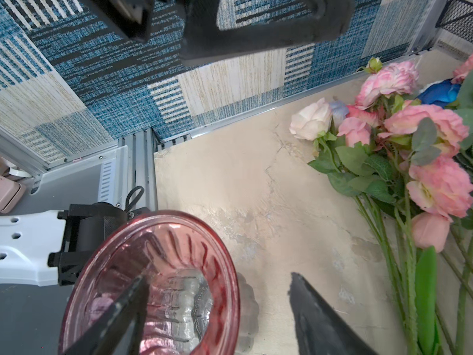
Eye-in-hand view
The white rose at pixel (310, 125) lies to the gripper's right.
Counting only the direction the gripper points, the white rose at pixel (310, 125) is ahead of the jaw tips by 0.266 m.
